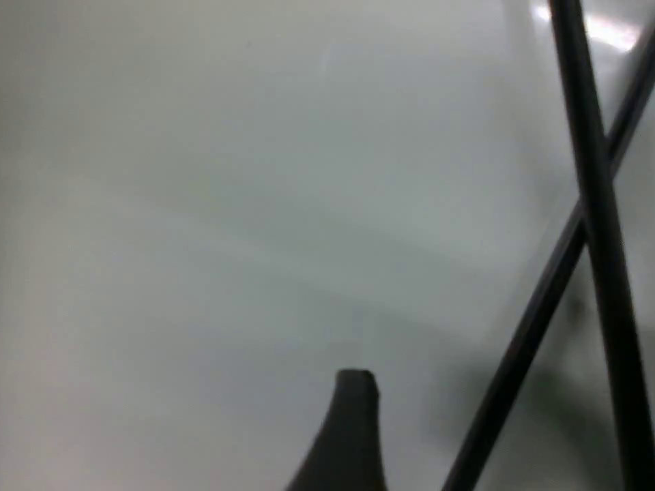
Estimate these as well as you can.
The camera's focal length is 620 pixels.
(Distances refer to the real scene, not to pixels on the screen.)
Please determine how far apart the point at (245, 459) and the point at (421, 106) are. 9.5 centimetres
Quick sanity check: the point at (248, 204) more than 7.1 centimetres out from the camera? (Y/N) Y
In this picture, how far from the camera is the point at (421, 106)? 12.9 centimetres
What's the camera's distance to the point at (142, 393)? 15.1 centimetres
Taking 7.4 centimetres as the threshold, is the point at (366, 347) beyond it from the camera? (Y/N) Y
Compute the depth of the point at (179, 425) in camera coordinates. 15.2 centimetres
